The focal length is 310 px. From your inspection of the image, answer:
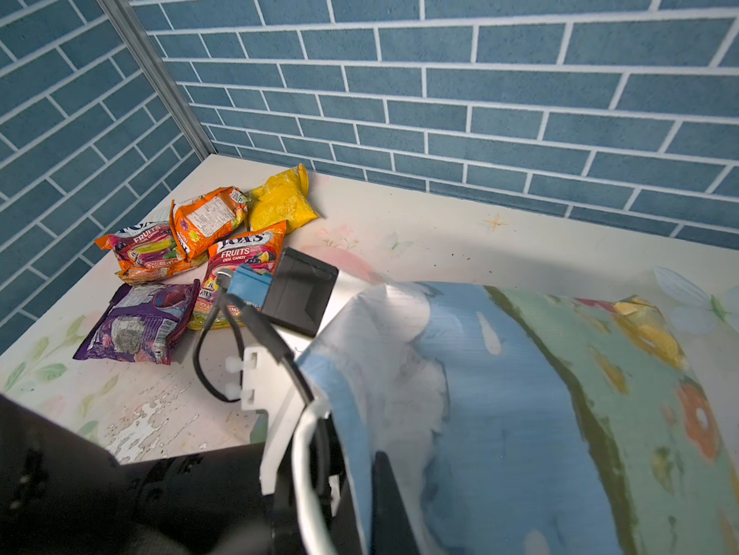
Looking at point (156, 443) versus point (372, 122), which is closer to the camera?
point (156, 443)

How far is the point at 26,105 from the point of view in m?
0.496

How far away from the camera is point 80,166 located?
0.568 m

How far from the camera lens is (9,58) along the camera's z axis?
47.2cm

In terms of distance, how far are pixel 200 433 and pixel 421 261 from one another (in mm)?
349

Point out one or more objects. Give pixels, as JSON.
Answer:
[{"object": "paper bag", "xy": [514, 408]}]

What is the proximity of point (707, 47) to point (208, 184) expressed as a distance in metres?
0.739

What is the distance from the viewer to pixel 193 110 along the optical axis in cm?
68.8

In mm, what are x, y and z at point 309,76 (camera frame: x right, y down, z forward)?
(-94, -292, 500)

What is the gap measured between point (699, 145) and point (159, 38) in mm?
824

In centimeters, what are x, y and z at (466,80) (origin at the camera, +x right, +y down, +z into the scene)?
(12.1, -23.0, 40.2)

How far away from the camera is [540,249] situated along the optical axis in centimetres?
43.1

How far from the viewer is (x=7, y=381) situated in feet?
1.499

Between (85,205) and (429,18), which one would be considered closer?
(429,18)

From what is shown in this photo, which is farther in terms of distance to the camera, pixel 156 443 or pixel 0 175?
pixel 0 175

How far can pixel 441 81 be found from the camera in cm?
41.6

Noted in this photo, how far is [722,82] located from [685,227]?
0.168 m

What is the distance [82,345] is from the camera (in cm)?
43.3
